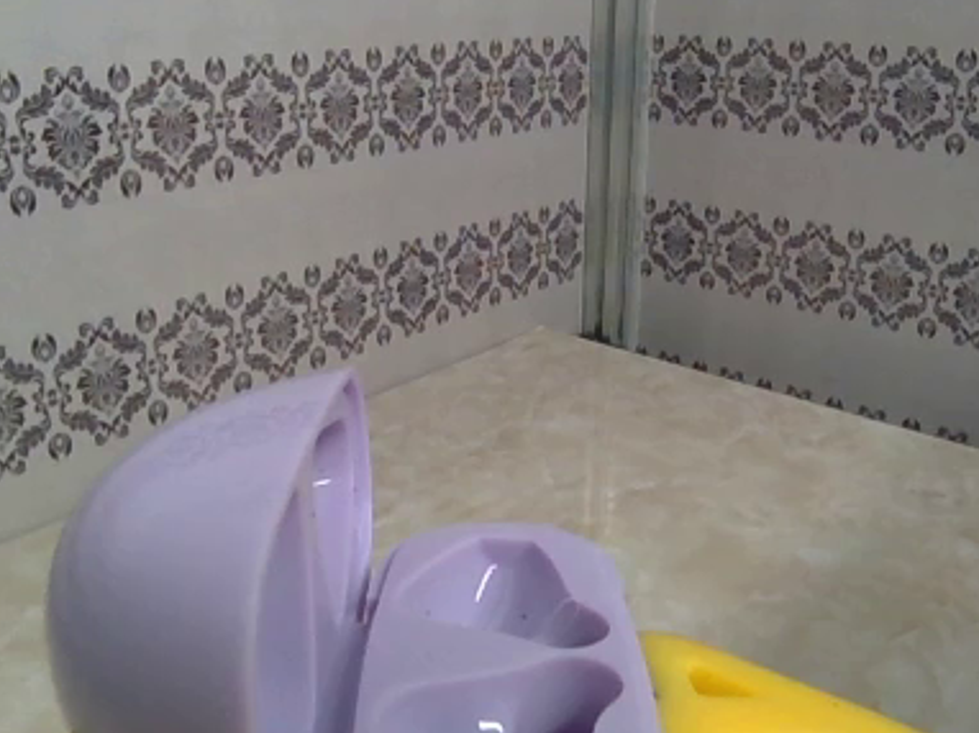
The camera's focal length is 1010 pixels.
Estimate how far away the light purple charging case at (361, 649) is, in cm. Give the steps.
Physical size ≈ 3.9 cm
Edges: (52, 649), (639, 649)
Apparent size = 639 - 52 = 587 px
Distance from the camera = focal length · physical size / apparent size = 1010 · 3.9 / 587 = 6.7 cm
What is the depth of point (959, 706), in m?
0.409
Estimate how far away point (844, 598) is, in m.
0.480
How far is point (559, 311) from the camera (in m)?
0.864
